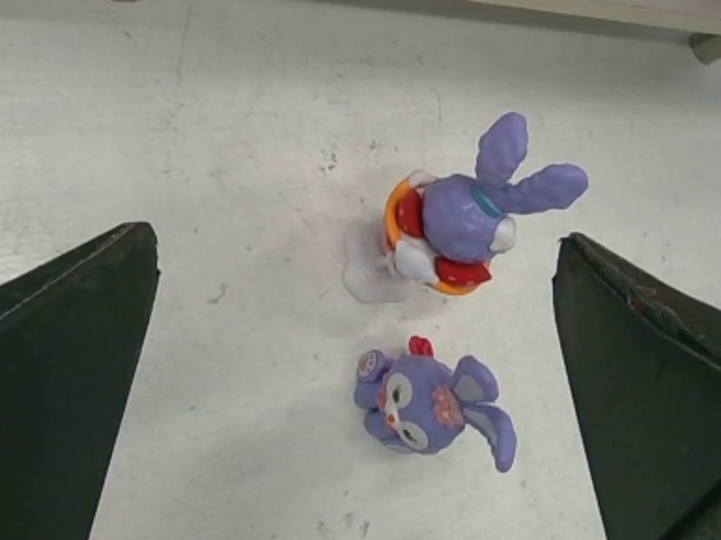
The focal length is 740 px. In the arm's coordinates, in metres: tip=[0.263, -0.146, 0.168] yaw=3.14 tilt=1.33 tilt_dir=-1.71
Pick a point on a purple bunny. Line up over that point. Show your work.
Purple bunny: pixel (421, 404)
Going straight down, the gripper lands at: (165, 346)
Offset right in the image ≈ 0.081 m
Offset up in the image ≈ -0.019 m
Image right, in the arm's axes = (cos(yaw), sin(yaw)) = (cos(3.14), sin(3.14)) = (-1.000, 0.002)
Image up, in the arm's axes = (-sin(yaw), cos(yaw)) = (-0.002, -1.000)
Move = offset right × image right + offset up × image up = 0.081 × (-1.000, 0.002) + (-0.019) × (-0.002, -1.000) = (-0.081, 0.019) m
Target = tip + move = (0.263, -0.146) + (-0.081, 0.019) = (0.182, -0.127) m
Distance to move = √((-0.081)² + 0.019²) = 0.083 m
Lined up before the move (within 0.02 m)? 0.083 ≥ 0.02, so no
